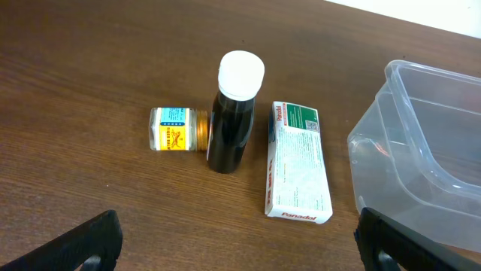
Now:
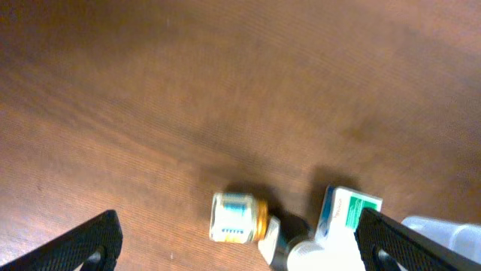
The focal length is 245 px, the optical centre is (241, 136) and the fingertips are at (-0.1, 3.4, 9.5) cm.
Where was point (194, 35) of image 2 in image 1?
[138, 32]
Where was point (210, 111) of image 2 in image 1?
[151, 73]
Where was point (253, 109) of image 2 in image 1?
[192, 70]
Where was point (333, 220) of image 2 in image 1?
[276, 122]
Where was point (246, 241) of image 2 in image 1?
[189, 149]
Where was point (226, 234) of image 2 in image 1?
[166, 128]
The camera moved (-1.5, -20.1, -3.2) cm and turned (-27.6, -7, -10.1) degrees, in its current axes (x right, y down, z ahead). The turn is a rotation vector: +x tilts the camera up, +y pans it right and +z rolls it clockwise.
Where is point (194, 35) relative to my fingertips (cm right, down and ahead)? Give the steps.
Same point in image 1: (138, 32)
Lens distortion: small
Without the rotation = (138, 32) rotated by (27.6, 7, 10.1) degrees = (174, -175)
Disparity in y = -175 - 35 = -210 px
Pixels from centre = -175 - 136 = -311 px
Depth = (focal length * move down - pixels from centre * move ahead) / disparity = (245 * (-20.1) - (-311) * (-3.2)) / (-210) = (-4924.5 - 995.2) / (-210) = -5919.7 / (-210) = 28.2 cm
Right of the camera = (x - centre x) * depth / focal length = (194 - 241) * 28.2 / 245 = -5.4 cm
Down from the camera = (y - centre y) * depth / focal length = (35 - 136) * 28.2 / 245 = -11.6 cm
Offset = (right, down, depth) - fingertips = (-5.4, -11.6, 28.2) - (-0.1, 3.4, 9.5) = (-5.3, -15.0, 18.7) cm
If I closed now, would that point be between the fingertips? no
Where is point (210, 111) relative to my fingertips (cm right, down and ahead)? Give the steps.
Same point in image 1: (151, 73)
Lens distortion: small
Without the rotation = (151, 73) rotated by (27.6, 7, 10.1) degrees = (190, -96)
Disparity in y = -96 - 111 = -207 px
Pixels from centre = -96 - 136 = -232 px
Depth = (focal length * move down - pixels from centre * move ahead) / disparity = (245 * (-20.1) - (-232) * (-3.2)) / (-207) = (-4924.5 - 742.4) / (-207) = -5666.9 / (-207) = 27.4 cm
Right of the camera = (x - centre x) * depth / focal length = (210 - 241) * 27.4 / 245 = -3.5 cm
Down from the camera = (y - centre y) * depth / focal length = (111 - 136) * 27.4 / 245 = -2.8 cm
Offset = (right, down, depth) - fingertips = (-3.5, -2.8, 27.4) - (-0.1, 3.4, 9.5) = (-3.4, -6.2, 17.9) cm
If I closed now, would that point be between the fingertips? no
